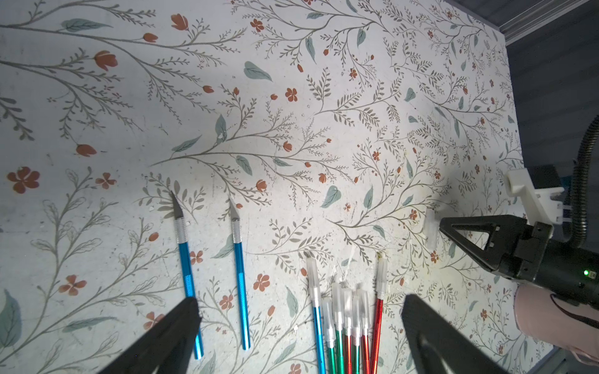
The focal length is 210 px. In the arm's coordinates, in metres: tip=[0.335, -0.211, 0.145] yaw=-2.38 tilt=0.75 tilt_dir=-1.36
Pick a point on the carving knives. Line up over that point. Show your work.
Carving knives: pixel (241, 285)
Spot straight below the gripper: (243, 261)
Offset right in the image ≈ -0.001 m
Offset up in the image ≈ -0.020 m
Image right, in the arm's axes = (cos(yaw), sin(yaw)) = (cos(-2.38), sin(-2.38)) = (-0.724, -0.690)
Image up, in the arm's axes = (-sin(yaw), cos(yaw)) = (0.690, -0.724)
Move = offset right * image right + offset up * image up = -0.001 * (-0.724, -0.690) + (-0.020) * (0.690, -0.724) = (-0.013, 0.015) m
New position = tip + move = (0.335, -0.211) + (-0.013, 0.015) = (0.322, -0.196) m
Length of the move = sqrt((-0.013)^2 + 0.015^2) = 0.01985 m
Lined up before the move (within 0.02 m)? 0.01985 < 0.02, so yes
